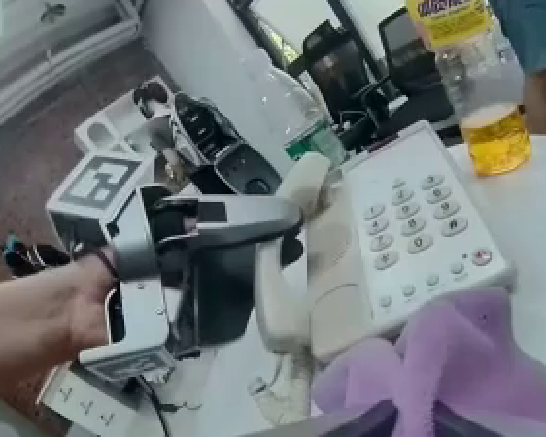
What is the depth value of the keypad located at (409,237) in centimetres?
20.0 centimetres

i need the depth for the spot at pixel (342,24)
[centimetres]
219.1 centimetres

